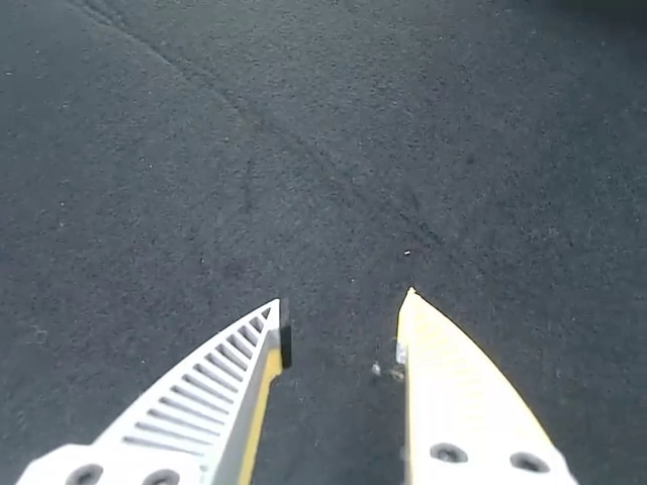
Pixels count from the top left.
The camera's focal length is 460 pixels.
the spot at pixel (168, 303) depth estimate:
19.5 centimetres
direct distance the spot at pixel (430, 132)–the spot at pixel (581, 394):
14.8 centimetres
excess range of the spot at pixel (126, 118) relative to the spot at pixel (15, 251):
4.4 centimetres
